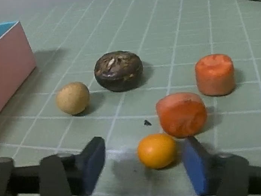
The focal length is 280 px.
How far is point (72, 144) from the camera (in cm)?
19.7
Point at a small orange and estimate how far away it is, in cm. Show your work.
Pixel: (157, 150)
Opposite edges: (157, 133), (157, 169)
Size in the image = 169 − 133 = 36 px
Real size ≈ 2.1 cm
Depth = focal length × real size ÷ size in the image = 280 × 2.1 ÷ 36 = 16.3 cm
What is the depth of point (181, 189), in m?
0.149
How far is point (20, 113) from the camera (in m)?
0.242
